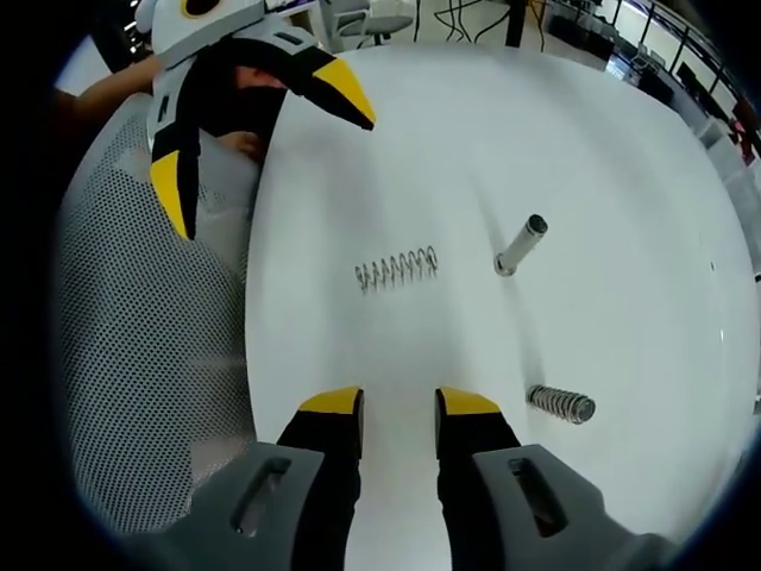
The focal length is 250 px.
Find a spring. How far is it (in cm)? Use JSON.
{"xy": [402, 267], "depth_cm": 16.7}
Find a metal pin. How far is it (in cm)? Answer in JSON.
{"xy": [532, 232], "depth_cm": 10.7}
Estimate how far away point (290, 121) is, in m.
0.237
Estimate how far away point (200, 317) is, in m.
0.164
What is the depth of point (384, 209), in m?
0.182
